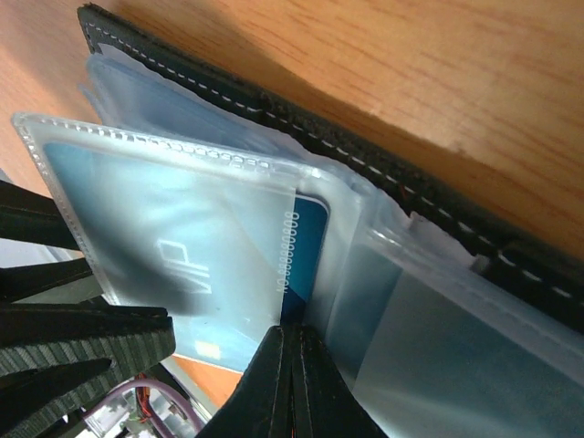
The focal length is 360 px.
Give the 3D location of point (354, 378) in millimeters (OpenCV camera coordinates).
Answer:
(14, 34, 76)

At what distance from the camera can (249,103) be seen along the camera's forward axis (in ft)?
0.201

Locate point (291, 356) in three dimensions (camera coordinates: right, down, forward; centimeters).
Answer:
(0.0, 2.9, 7.5)

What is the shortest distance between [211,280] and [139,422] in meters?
0.359

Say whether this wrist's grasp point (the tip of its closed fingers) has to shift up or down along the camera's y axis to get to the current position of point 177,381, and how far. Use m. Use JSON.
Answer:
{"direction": "down", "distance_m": 0.117}

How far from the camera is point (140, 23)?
7.9 cm

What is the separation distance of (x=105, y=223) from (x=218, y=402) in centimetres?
21.9

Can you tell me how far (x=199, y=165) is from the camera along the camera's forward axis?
6.2 centimetres

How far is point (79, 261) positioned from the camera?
117mm

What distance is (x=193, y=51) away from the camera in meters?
0.072

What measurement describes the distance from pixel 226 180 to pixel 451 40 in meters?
0.039

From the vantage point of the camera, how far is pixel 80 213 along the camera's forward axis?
80mm

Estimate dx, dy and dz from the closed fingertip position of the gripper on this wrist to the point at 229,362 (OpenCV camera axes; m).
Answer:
(-0.020, 0.012, 0.018)

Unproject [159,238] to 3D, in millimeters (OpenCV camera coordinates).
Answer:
(-29, 5, 80)

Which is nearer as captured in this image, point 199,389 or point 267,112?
point 267,112

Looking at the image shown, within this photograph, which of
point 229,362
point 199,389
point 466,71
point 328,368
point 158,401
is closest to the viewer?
point 466,71

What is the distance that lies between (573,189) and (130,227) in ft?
0.260

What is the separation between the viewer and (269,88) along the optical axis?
63 mm

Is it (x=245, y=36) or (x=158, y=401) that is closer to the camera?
(x=245, y=36)

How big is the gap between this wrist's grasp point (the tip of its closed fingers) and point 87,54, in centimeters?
10.2

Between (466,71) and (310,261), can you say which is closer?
(466,71)

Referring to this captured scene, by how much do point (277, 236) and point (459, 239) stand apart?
32mm

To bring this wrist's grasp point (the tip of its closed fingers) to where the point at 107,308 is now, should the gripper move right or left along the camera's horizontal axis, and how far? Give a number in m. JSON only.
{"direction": "left", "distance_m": 0.043}

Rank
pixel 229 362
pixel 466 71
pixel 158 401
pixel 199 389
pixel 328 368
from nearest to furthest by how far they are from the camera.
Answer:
pixel 466 71 < pixel 328 368 < pixel 229 362 < pixel 199 389 < pixel 158 401

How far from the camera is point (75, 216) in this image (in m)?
0.082

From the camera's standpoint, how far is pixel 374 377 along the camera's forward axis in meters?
0.070

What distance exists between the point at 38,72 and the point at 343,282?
0.152 metres
